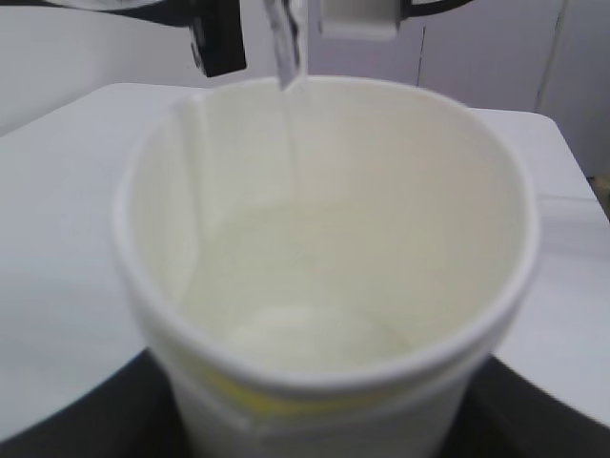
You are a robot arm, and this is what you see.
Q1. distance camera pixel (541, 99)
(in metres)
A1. 1.257 metres

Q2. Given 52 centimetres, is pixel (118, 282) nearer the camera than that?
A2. Yes

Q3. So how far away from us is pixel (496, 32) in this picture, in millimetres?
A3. 1189 millimetres

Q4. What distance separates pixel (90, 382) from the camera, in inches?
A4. 9.1 inches

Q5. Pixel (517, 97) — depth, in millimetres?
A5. 1266 millimetres

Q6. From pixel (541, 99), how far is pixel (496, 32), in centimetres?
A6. 22.3 centimetres

